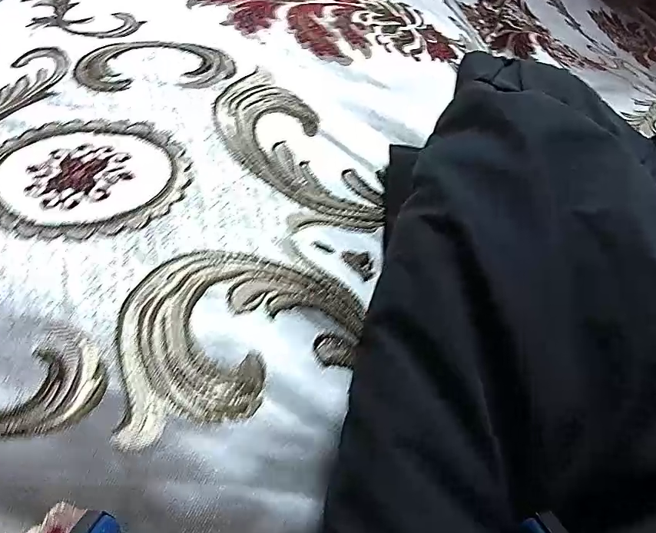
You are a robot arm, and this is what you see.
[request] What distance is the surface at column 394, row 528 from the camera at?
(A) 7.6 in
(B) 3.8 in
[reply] B
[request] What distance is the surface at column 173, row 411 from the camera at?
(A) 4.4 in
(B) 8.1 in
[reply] A
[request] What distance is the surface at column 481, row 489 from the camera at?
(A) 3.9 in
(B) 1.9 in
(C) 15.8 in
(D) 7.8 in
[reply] A
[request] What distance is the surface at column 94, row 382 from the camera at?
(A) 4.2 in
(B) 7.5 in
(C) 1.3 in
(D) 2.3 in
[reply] A
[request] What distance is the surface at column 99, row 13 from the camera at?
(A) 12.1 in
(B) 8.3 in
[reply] B
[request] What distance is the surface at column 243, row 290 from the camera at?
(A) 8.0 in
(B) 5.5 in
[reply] B
